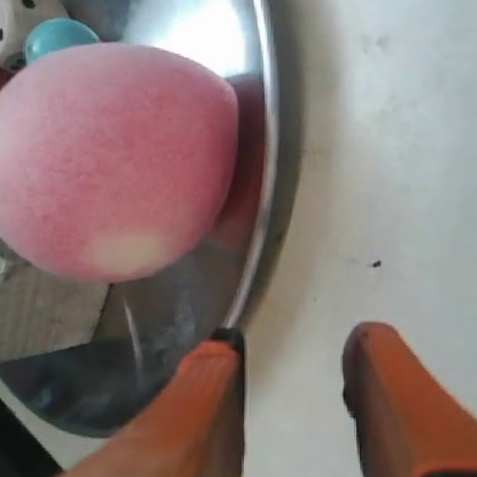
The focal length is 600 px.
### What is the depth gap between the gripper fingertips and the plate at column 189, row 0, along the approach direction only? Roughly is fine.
roughly 6 in

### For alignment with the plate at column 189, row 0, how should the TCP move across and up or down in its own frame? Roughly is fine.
left: 2 in; up: 3 in

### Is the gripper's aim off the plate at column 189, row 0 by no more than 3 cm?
no

